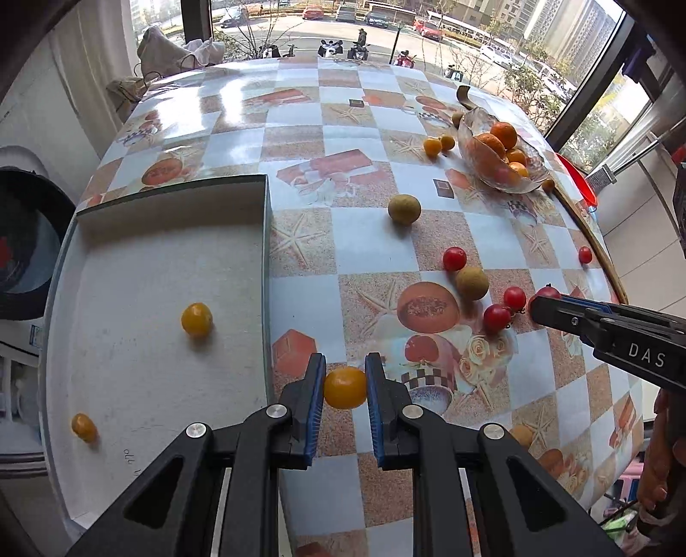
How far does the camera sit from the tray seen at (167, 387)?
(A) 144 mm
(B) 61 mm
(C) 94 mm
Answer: (A) 144 mm
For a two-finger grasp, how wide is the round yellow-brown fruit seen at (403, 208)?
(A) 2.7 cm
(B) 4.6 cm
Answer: (A) 2.7 cm
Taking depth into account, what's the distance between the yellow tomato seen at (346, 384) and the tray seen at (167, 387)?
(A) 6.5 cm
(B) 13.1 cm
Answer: (B) 13.1 cm
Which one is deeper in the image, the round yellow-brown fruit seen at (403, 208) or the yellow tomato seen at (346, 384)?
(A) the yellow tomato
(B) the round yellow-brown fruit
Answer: (B) the round yellow-brown fruit
